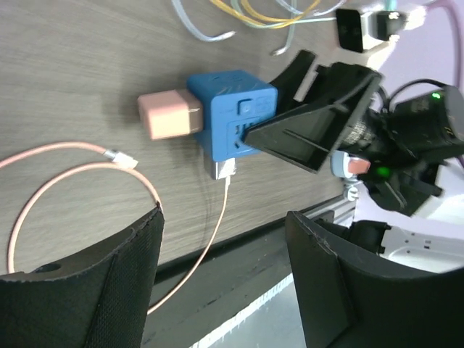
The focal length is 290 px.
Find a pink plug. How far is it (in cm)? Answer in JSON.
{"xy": [164, 114], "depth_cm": 21.1}
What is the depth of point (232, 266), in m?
0.39
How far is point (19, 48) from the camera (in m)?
0.17
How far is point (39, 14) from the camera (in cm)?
17.9
